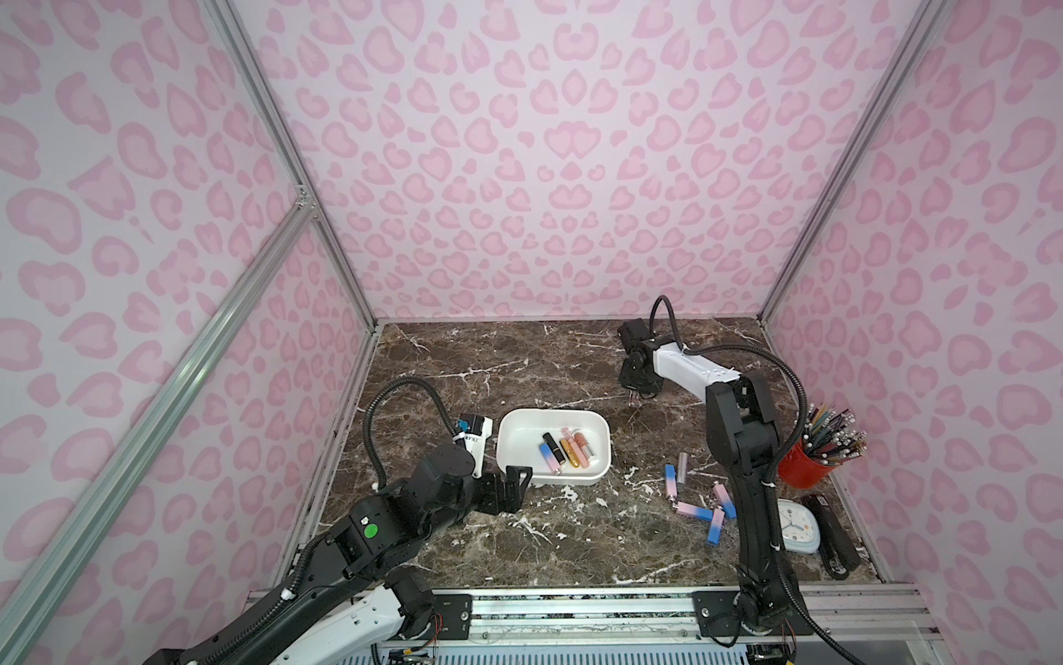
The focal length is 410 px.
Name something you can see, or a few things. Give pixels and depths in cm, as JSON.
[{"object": "aluminium corner frame post", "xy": [287, 141], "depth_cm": 85.0}, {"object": "aluminium base rail", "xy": [851, 613], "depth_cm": 76.2}, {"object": "diagonal aluminium frame bar", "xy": [223, 322], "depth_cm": 68.8}]
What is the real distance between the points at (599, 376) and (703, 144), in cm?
58.9
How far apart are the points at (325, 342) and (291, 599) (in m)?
0.75
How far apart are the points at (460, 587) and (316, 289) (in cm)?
76.5
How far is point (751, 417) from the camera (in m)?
0.64
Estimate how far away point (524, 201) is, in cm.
100.1
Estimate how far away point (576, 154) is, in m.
0.92
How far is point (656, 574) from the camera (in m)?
0.80
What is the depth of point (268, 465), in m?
0.84
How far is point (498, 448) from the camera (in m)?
0.90
